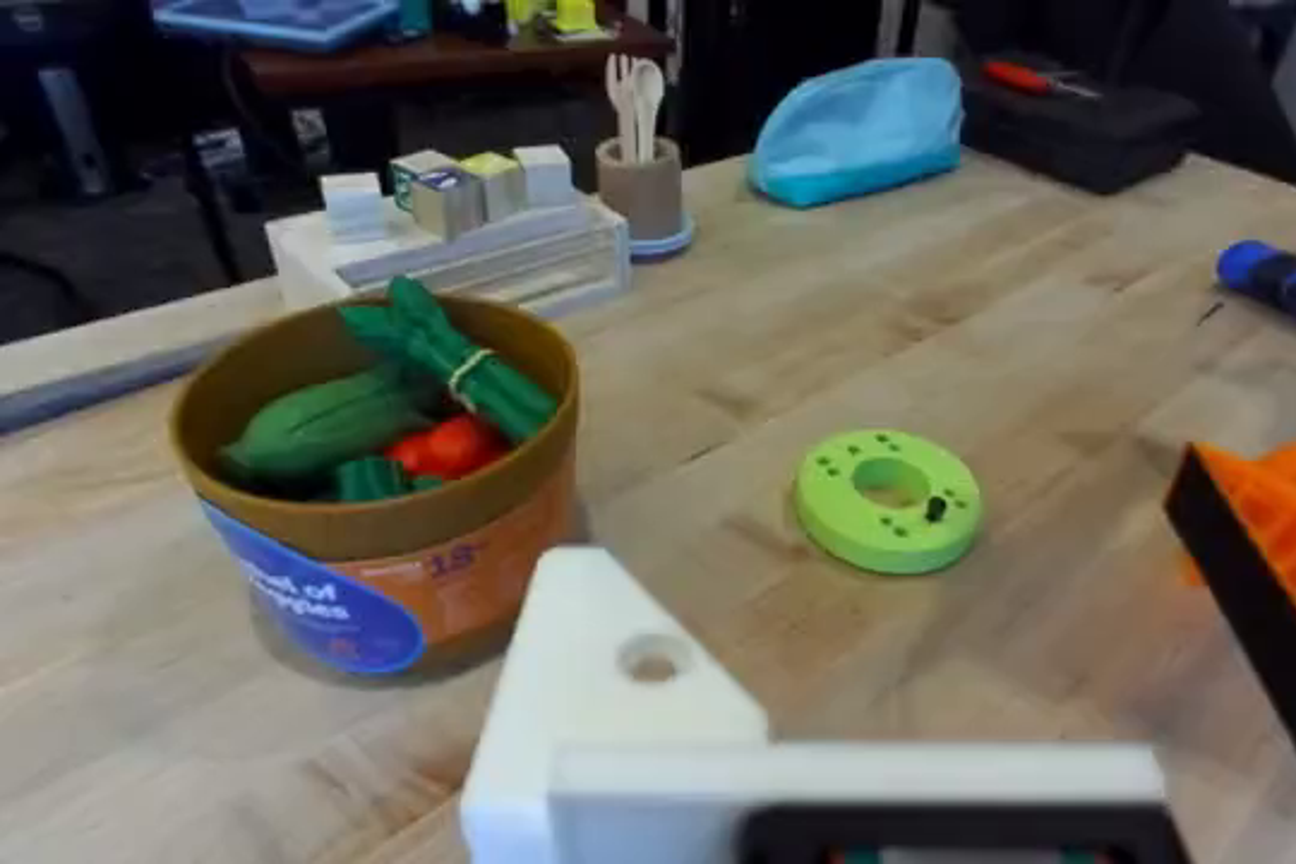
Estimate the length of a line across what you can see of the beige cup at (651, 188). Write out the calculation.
Physical span ≈ 5.5 cm
Edges: (600, 191), (679, 187)
Span in the image = √((679 − 600)² + (191 − 187)²) = 79 px
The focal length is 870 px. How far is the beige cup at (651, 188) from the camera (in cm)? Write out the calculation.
Depth = focal length × physical span ÷ span in the image = 870 × 5.5 ÷ 79 = 60.6 cm
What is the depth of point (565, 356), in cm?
34.7
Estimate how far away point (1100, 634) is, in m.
0.380
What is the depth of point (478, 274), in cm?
52.2
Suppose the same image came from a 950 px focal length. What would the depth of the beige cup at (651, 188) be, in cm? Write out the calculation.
Depth = focal length × physical span ÷ span in the image = 950 × 5.5 ÷ 79 = 66.1 cm
